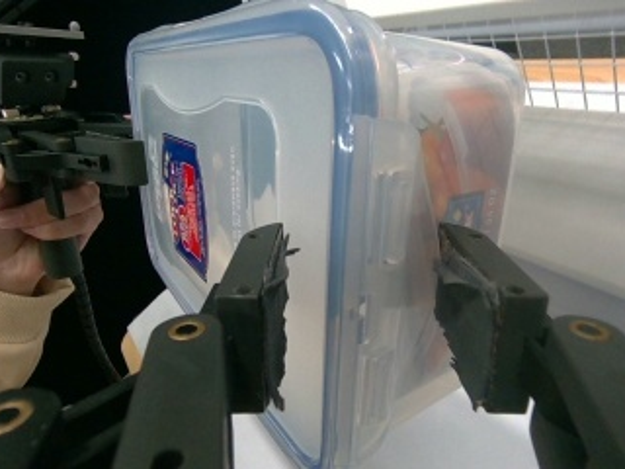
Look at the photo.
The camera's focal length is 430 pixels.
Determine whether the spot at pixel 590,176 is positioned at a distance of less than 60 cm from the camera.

yes

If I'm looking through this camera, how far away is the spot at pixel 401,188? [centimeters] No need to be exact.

roughly 9 cm

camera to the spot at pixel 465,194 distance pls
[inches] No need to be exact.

roughly 4 in

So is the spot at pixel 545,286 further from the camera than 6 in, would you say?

yes

